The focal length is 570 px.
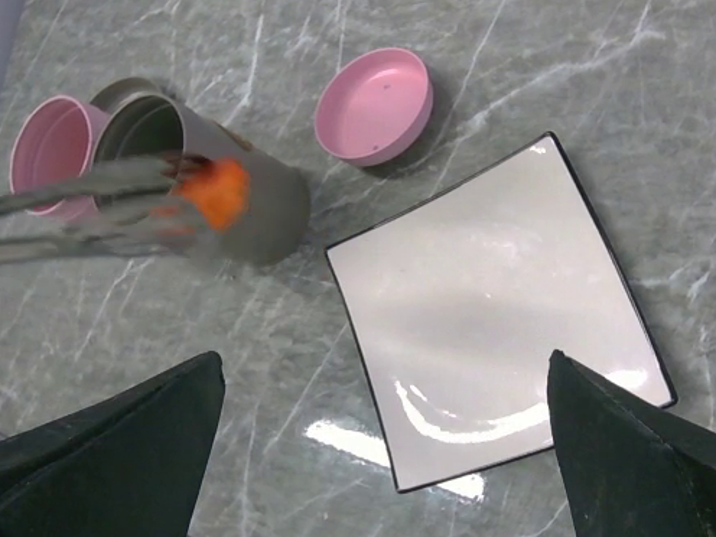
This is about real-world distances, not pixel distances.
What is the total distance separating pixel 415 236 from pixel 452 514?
22.4 centimetres

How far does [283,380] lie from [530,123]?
31.3cm

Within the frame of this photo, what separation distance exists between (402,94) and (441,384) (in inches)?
10.18

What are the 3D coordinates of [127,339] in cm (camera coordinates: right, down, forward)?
(-25.3, 8.0, 64.2)

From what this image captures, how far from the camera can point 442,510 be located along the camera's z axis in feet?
1.421

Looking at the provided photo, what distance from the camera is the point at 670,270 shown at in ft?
1.257

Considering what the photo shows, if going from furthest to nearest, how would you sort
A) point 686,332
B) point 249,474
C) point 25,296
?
point 25,296 > point 249,474 > point 686,332

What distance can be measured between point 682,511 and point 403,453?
0.380 metres

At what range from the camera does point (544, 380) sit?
399mm

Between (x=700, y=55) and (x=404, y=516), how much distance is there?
0.417 metres

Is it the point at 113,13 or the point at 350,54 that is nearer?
the point at 350,54

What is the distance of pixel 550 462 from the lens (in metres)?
0.399

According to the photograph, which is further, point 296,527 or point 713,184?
point 296,527

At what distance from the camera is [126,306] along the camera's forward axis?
653 mm

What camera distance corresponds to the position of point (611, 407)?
99 millimetres

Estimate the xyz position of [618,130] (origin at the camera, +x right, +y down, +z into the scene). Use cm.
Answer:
(19.7, -10.4, 41.9)

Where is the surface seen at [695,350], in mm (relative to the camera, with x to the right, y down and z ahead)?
(230, 55, 366)

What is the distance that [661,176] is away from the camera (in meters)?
0.398

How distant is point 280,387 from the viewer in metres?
0.530

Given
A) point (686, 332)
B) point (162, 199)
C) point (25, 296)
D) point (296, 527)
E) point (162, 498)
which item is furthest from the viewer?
point (25, 296)

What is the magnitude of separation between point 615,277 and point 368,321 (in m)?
0.198

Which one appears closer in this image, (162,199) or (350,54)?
(162,199)

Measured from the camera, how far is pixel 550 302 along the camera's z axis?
409 millimetres
